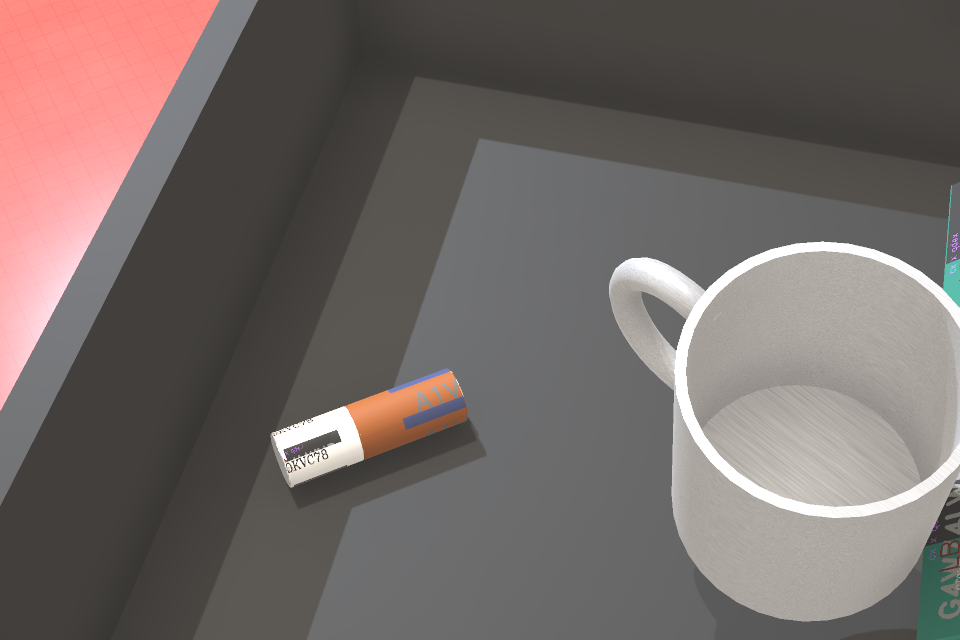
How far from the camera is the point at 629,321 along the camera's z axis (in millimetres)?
467

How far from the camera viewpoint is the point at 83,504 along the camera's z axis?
0.467 m

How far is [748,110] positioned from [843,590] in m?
0.283

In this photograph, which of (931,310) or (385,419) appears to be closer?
(931,310)

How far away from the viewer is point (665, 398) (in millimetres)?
573

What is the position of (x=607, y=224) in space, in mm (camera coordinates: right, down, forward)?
(53, -40, 627)

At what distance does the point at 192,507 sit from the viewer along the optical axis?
0.545m

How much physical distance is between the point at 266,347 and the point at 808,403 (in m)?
0.216

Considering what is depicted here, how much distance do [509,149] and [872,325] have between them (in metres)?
0.246

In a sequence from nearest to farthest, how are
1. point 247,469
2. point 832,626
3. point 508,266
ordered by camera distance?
point 832,626, point 247,469, point 508,266

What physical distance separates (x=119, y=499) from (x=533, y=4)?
28.1 cm

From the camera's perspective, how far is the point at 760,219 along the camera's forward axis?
62.8 centimetres

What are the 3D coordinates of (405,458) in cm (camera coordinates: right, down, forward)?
(-2.8, 5.1, 55.7)

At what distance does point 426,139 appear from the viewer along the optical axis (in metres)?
0.658

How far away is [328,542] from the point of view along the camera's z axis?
53.5cm

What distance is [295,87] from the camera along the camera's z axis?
60.0 centimetres

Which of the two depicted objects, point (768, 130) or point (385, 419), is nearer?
point (385, 419)

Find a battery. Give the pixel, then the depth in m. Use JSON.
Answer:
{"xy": [369, 427], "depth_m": 0.542}
